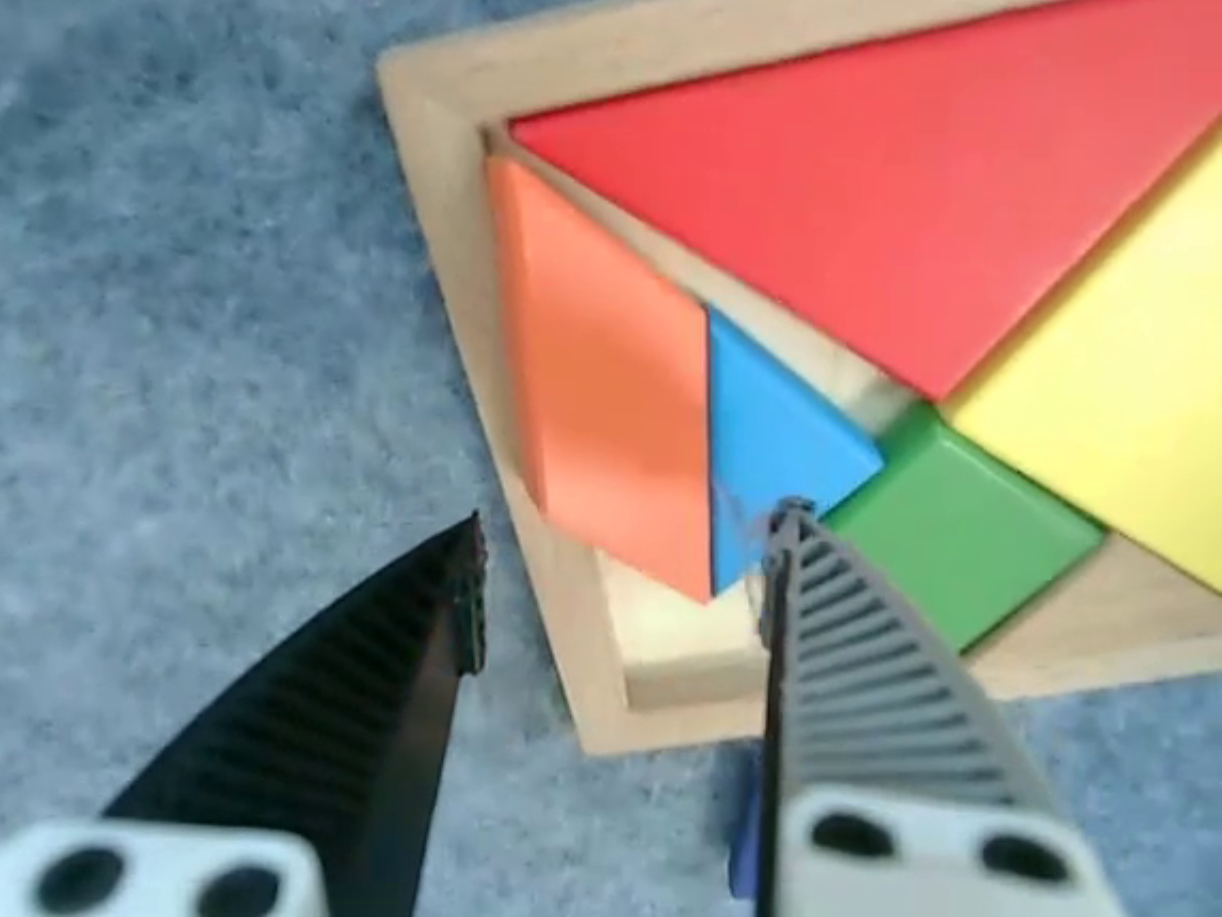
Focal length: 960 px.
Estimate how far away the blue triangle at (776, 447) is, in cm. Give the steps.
Actual size ≈ 2.3 cm
Edges: (711, 450), (873, 444)
Size in pixels = √((873 - 711)² + (450 - 444)²) = 162 px
Distance = focal length · actual size / size in pixels = 960 · 2.3 / 162 = 13.6 cm
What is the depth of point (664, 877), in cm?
19.8
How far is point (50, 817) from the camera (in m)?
0.195
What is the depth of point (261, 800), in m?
0.082
